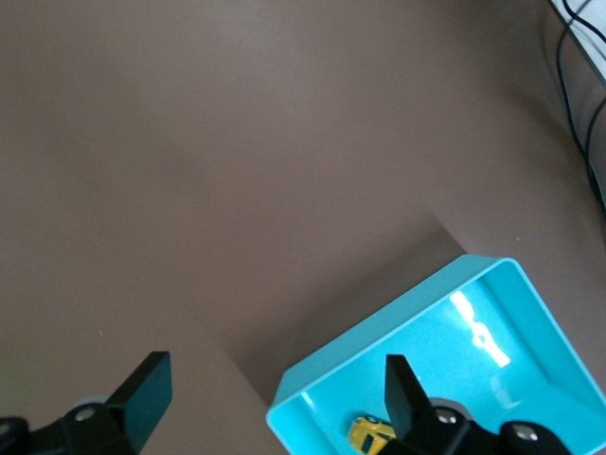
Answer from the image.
claw alignment to the car at pixel (x=368, y=435): 9.6 cm to the right / 24.2 cm down.
gripper advance to level with the car at pixel (x=368, y=435): 28.1 cm.
